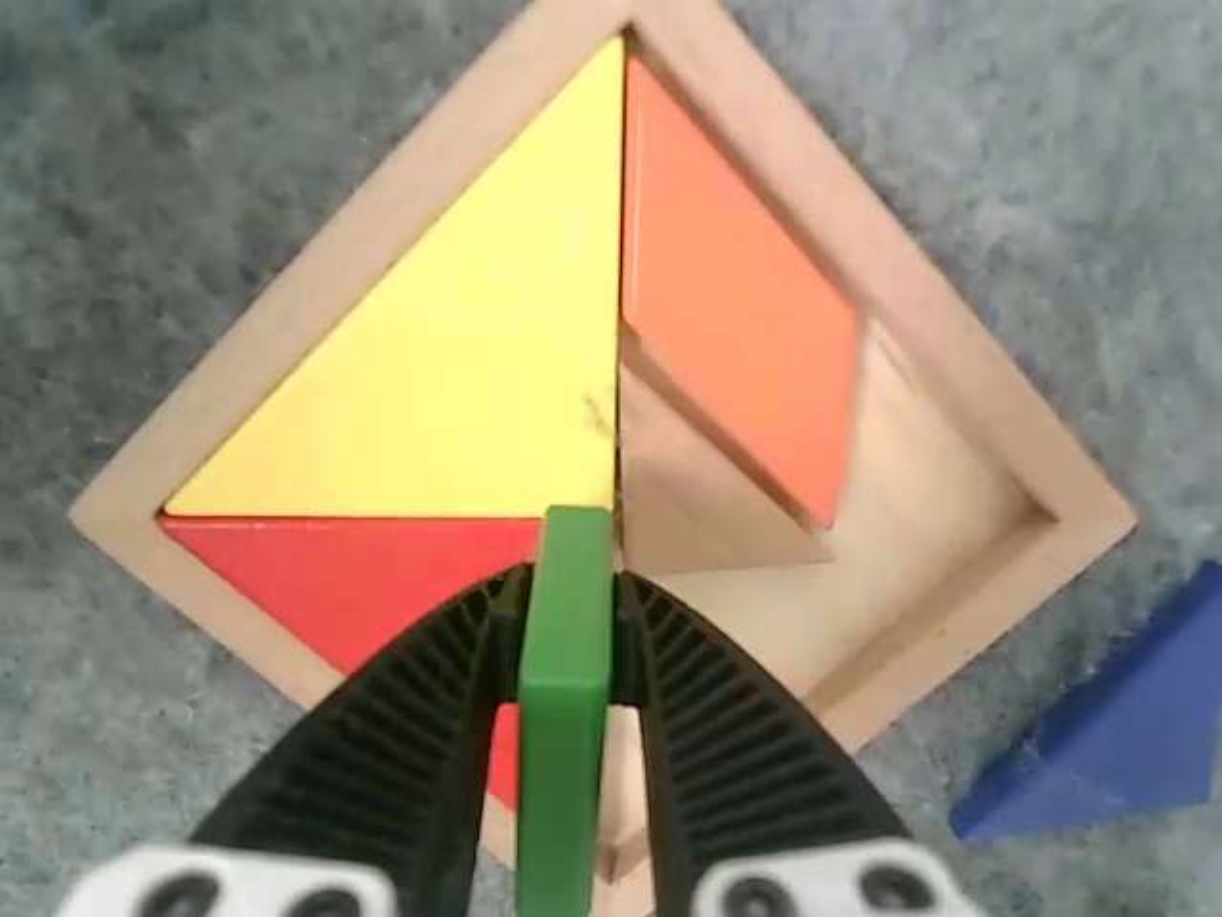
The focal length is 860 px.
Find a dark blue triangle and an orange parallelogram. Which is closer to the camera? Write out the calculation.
Dark blue triangle: pixel (1116, 736), depth ≈ 17.0 cm
Orange parallelogram: pixel (734, 316), depth ≈ 14.1 cm
Comparison: 14.1 < 17.0
Closer: orange parallelogram
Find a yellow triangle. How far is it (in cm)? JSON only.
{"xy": [447, 373], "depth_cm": 13.9}
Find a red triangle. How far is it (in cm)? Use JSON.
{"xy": [323, 572], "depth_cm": 14.7}
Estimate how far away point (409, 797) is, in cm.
8.6
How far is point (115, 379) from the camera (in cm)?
14.6
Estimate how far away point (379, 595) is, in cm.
15.0
